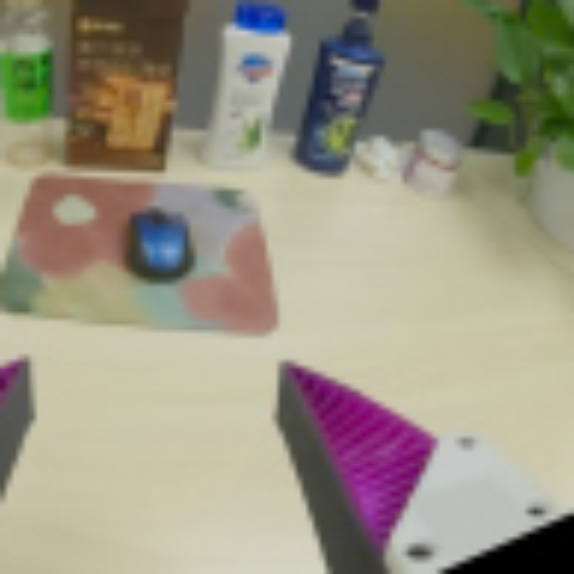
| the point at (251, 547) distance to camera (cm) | 33.2 |
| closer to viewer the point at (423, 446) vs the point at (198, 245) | point at (423, 446) |
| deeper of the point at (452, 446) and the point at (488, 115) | point at (488, 115) |
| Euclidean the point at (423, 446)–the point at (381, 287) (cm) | 44.0 |
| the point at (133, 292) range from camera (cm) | 45.5 |
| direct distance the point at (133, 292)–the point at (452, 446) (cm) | 38.6 |
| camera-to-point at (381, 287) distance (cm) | 55.1 |
